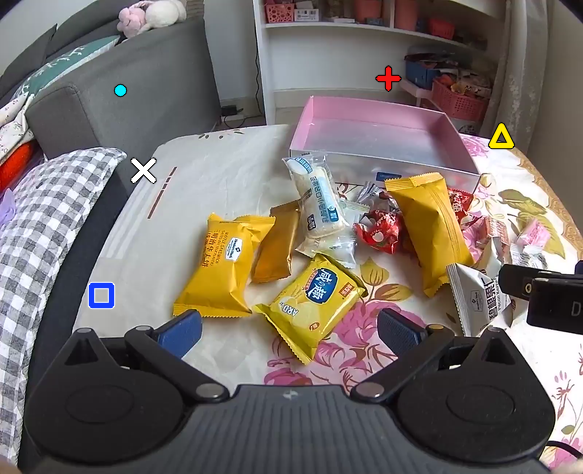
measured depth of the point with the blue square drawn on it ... 25.9 cm
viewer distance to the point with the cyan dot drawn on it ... 40.3 cm
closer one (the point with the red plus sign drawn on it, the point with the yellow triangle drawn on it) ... The point with the yellow triangle drawn on it
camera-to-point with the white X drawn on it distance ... 54.1 cm
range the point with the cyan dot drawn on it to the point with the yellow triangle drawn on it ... 112.5 cm
